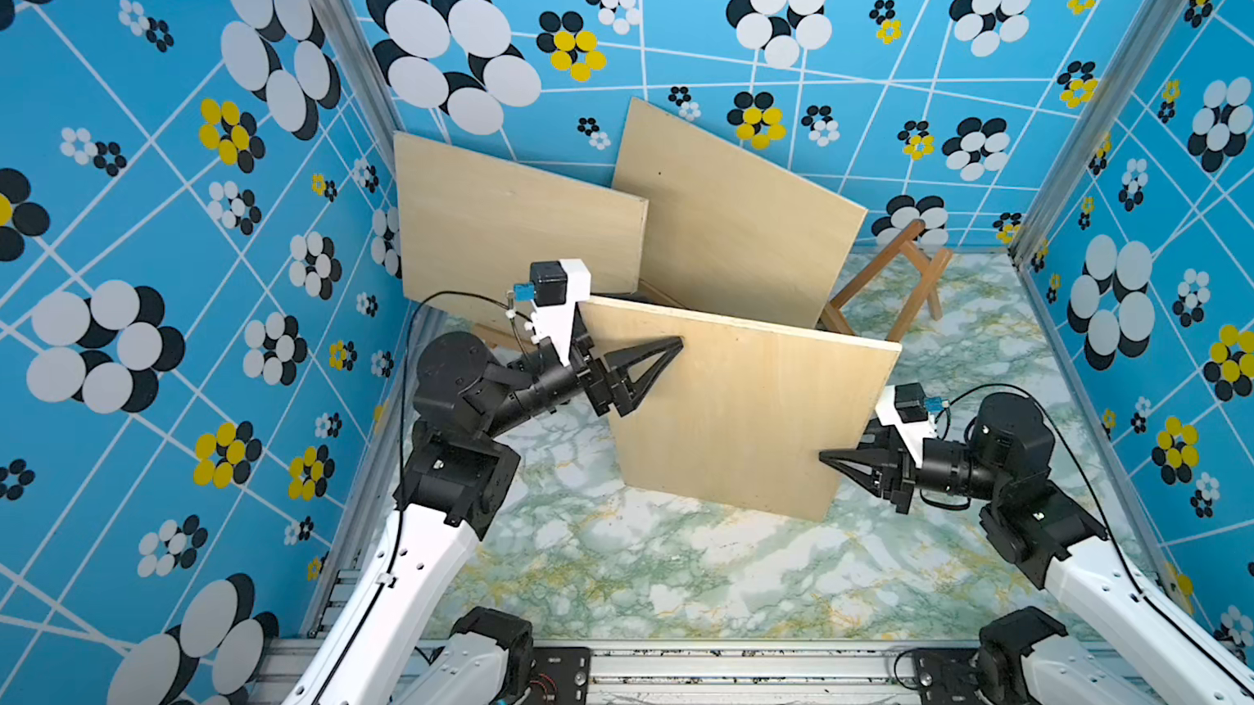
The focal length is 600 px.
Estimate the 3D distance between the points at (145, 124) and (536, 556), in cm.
67.2
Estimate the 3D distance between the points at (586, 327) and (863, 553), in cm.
54.5
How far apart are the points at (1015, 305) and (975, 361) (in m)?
0.170
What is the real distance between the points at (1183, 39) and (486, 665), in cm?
119.2
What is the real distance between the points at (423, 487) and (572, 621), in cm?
40.8
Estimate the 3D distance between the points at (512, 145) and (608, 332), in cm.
63.0
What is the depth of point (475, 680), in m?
0.597
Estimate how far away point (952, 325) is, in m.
1.113
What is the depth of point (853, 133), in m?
1.082
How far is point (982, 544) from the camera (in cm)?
85.9
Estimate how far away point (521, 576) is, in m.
0.837
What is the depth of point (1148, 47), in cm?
90.0
